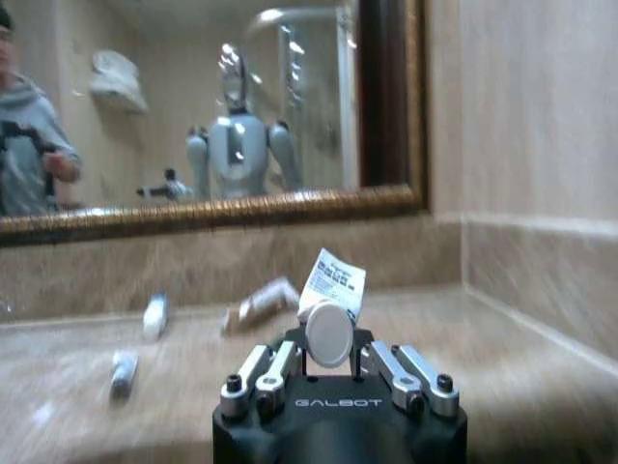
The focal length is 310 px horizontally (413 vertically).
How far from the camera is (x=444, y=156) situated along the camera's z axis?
70.0cm

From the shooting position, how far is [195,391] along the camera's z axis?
0.392 meters

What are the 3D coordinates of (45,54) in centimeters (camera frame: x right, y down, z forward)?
(-152.2, -79.4, 179.7)

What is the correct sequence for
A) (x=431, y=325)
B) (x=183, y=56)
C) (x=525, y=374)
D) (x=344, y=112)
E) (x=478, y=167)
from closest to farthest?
(x=525, y=374)
(x=431, y=325)
(x=478, y=167)
(x=344, y=112)
(x=183, y=56)

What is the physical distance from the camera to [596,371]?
380 millimetres

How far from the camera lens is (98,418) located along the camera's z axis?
1.167 ft

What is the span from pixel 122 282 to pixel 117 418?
39.8 centimetres

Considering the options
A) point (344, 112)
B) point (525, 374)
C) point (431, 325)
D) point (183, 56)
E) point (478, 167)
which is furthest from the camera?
point (183, 56)

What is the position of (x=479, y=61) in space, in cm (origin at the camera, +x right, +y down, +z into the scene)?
(34.8, -27.5, 64.3)

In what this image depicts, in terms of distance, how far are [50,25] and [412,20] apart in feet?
6.993

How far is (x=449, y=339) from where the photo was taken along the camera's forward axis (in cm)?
47.7

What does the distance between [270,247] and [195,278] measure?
17.4cm

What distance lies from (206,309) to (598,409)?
64.7 cm

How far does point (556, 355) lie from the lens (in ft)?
1.374

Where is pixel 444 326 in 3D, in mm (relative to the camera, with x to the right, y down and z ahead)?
(224, 110, 524)

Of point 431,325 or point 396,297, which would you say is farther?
point 396,297

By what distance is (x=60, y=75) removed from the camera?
5.906 ft

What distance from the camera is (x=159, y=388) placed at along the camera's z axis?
405 millimetres

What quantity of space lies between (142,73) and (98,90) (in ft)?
2.068

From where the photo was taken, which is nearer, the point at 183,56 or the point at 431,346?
the point at 431,346

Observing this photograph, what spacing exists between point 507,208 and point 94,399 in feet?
2.253

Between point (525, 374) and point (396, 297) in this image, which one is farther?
point (396, 297)

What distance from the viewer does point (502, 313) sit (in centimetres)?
56.1
